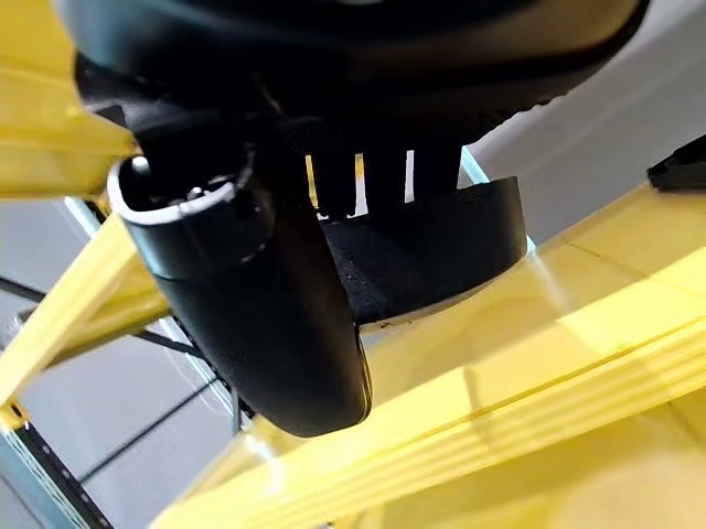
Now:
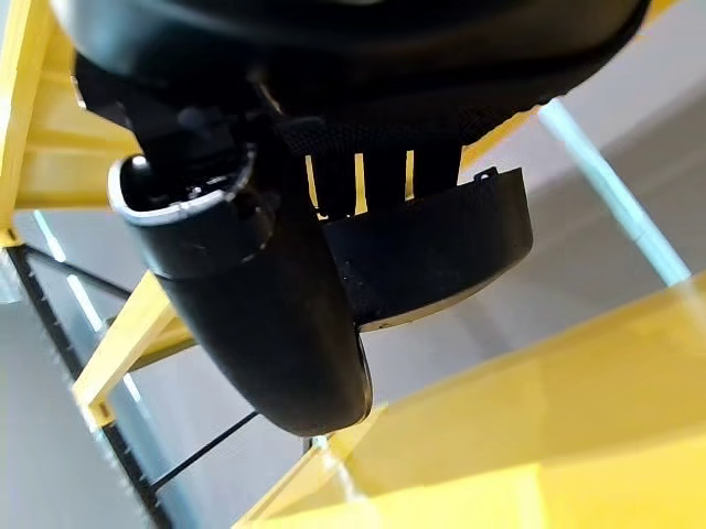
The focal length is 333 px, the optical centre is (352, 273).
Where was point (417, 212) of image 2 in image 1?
on the gripper
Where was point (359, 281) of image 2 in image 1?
moved
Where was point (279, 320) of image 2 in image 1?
on the gripper
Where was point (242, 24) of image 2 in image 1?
on the gripper
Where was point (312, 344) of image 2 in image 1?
on the gripper
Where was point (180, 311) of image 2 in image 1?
on the gripper
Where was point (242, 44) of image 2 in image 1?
on the gripper
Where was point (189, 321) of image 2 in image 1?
on the gripper
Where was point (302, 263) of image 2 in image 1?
on the gripper
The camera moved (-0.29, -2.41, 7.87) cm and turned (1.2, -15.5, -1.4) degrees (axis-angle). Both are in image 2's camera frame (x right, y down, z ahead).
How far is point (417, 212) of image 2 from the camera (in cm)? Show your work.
Same point in image 1: it moves with the camera, so can't triangulate
Estimated depth ≈ 8.7 cm
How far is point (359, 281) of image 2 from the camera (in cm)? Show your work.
Same point in image 1: it moved, so can't triangulate
Estimated depth ≈ 8.7 cm
